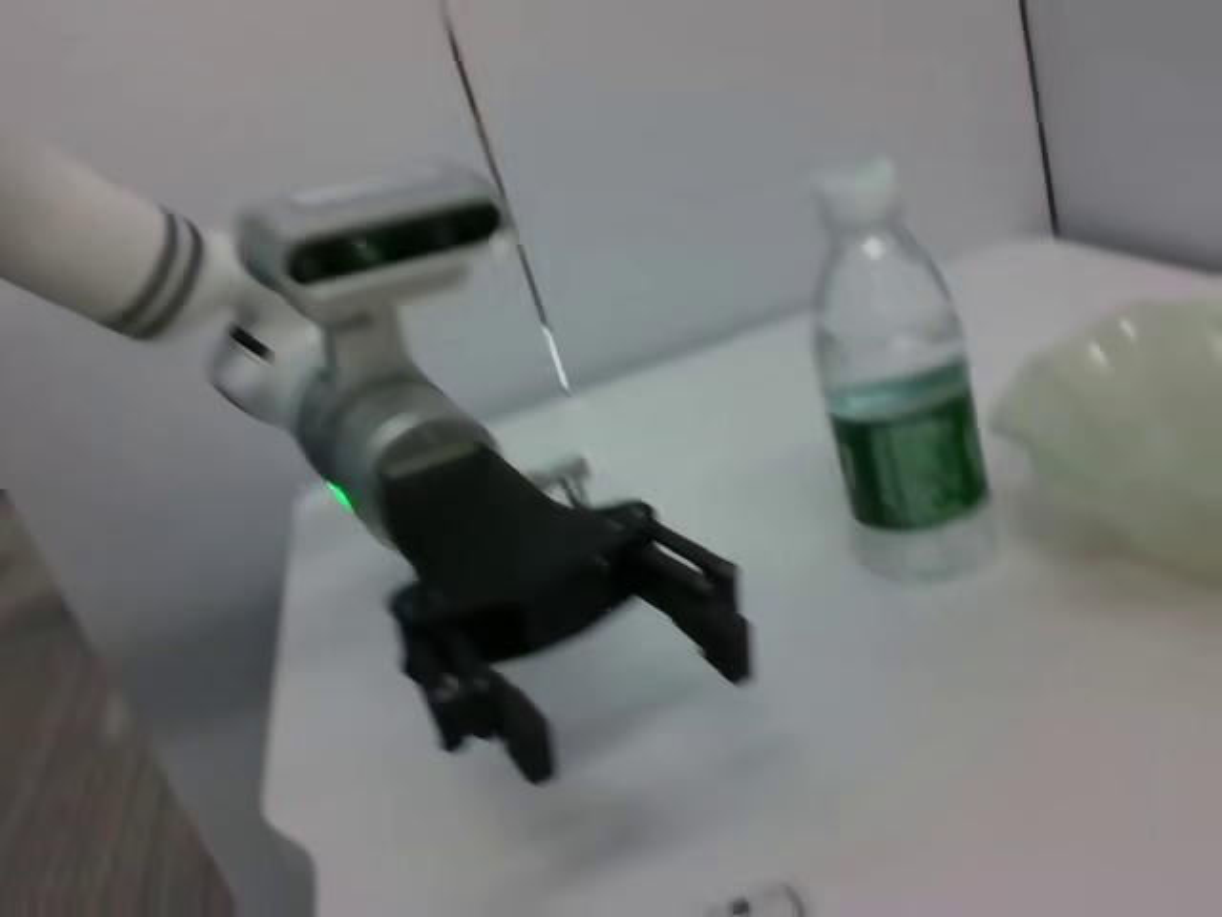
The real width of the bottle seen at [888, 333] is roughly 2.3 in.
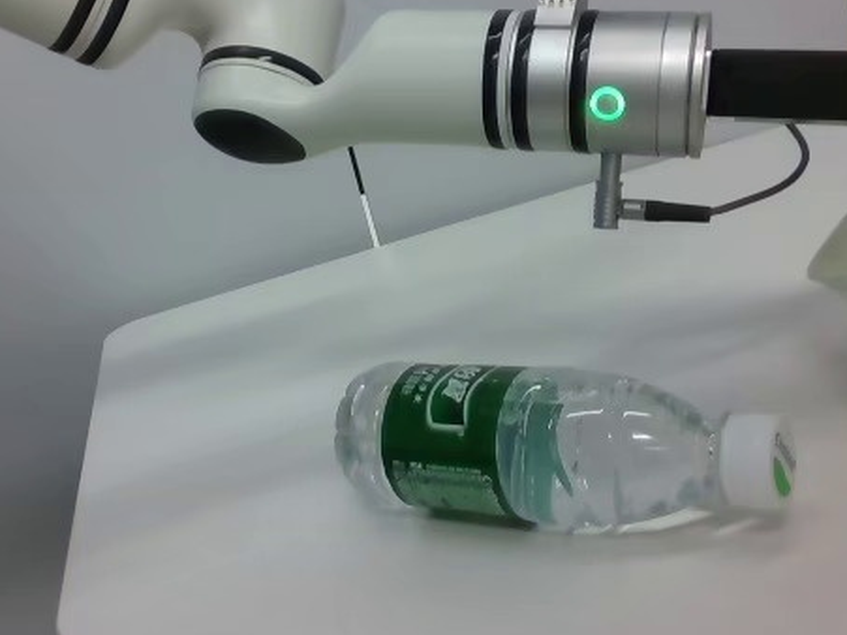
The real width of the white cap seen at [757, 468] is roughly 1.0 in.
